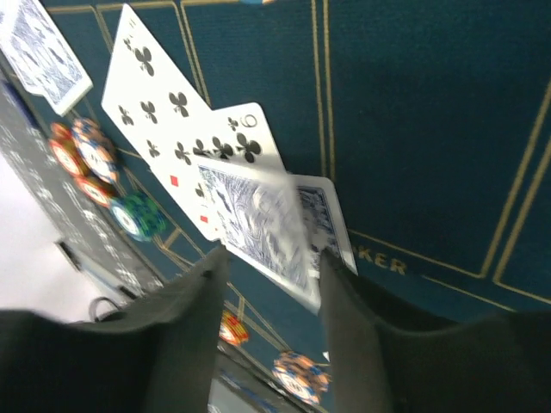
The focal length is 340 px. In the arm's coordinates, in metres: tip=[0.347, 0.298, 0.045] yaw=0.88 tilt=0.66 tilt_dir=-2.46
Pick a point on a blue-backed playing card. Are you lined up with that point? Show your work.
Blue-backed playing card: at (35, 47)
Where the gripper would land if lowered straight down: (299, 227)
Gap right in the picture ≈ -0.215 m
Gap up in the picture ≈ 0.044 m
Picture right, in the arm's axes = (cos(yaw), sin(yaw)) = (cos(0.88), sin(0.88)) = (0.637, 0.771)
Picture up, in the arm's axes = (-sin(yaw), cos(yaw)) = (-0.771, 0.637)
Move = gap right × picture right + gap up × picture up = -0.215 × (0.637, 0.771) + 0.044 × (-0.771, 0.637) = (-0.171, -0.138) m
New position = tip + move = (0.347, 0.298) + (-0.171, -0.138) = (0.176, 0.160) m
Distance to move = √((-0.171)² + (-0.138)²) = 0.220 m
Lined up (within 0.02 m)? 0.220 ≥ 0.02, so no
